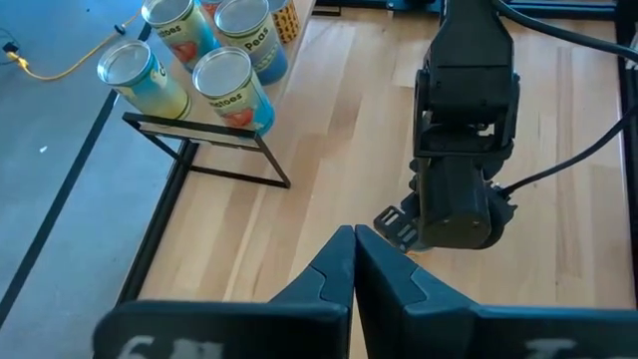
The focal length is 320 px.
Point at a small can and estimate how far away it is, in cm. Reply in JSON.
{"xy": [224, 78], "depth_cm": 35.7}
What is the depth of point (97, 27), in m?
2.102
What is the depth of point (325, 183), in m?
0.554
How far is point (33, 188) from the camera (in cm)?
169.9
